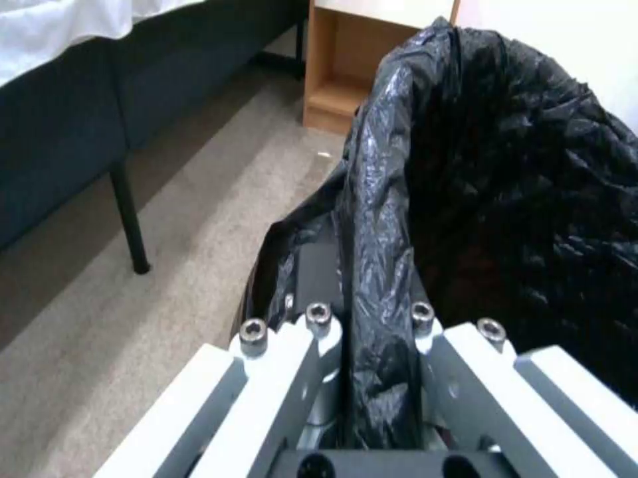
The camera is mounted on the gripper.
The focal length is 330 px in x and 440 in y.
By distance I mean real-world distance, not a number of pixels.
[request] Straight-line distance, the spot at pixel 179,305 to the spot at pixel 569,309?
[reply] Somewhere around 54.4 cm.
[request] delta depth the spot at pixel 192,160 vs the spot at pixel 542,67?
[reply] Roughly 70.2 cm.
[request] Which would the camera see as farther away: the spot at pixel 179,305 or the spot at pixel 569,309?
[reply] The more distant is the spot at pixel 179,305.
